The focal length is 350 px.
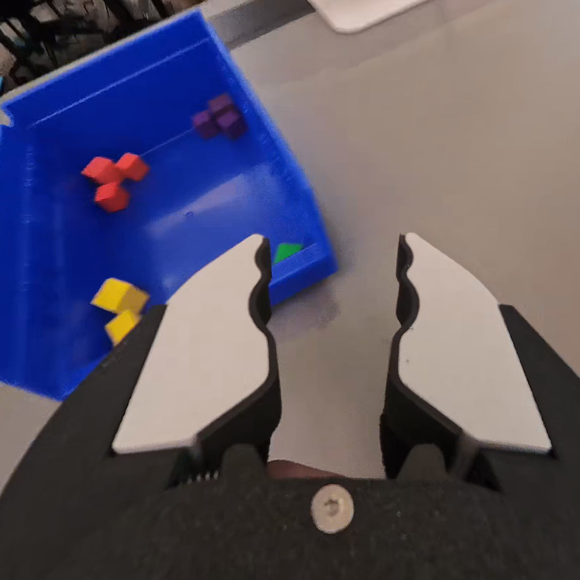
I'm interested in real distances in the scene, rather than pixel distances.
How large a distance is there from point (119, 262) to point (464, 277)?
34.4 cm

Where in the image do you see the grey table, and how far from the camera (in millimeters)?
(532,189), 254 millimeters

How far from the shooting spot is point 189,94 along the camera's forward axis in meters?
0.392

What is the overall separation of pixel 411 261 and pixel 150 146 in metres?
0.413

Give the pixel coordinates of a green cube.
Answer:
(287, 251)

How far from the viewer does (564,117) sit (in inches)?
10.64

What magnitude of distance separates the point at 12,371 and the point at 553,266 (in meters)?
0.359

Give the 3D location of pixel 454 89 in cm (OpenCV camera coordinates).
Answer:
(16.8, -20.6, 32.5)

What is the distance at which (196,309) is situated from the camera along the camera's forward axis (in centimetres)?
9.5

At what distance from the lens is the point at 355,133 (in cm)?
34.3

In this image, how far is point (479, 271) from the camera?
0.800 feet

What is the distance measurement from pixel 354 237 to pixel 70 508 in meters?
0.261

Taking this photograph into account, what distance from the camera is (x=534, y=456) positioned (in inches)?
2.23

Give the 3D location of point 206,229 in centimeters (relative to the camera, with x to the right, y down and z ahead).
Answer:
(-7.6, -6.1, 34.9)

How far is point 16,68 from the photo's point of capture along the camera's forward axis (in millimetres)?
2430

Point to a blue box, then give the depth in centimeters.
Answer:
(31,252), 29.8 centimeters

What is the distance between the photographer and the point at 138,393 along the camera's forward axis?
7.6 cm
